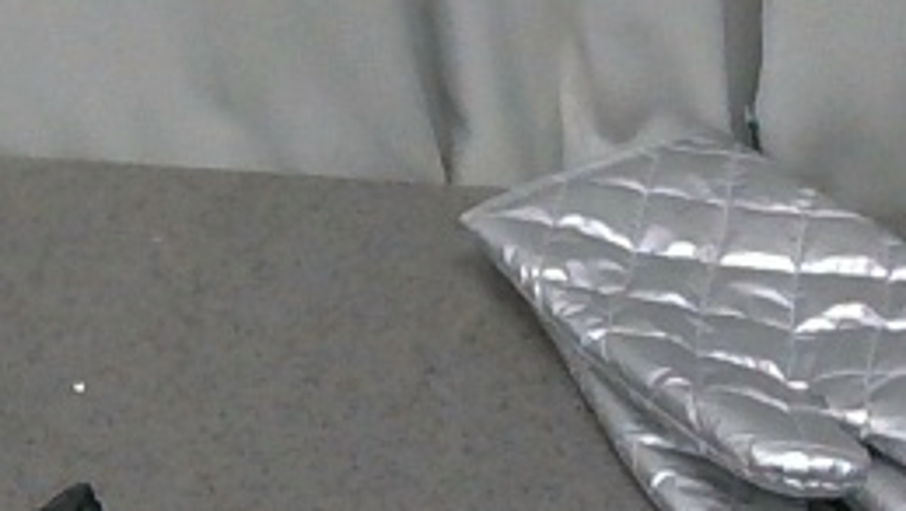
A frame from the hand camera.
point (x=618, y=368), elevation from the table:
3 cm
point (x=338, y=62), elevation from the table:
6 cm
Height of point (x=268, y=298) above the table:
0 cm
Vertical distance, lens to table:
35 cm
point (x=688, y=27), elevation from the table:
9 cm
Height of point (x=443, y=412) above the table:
0 cm
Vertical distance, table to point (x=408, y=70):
6 cm
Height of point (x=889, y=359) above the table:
4 cm
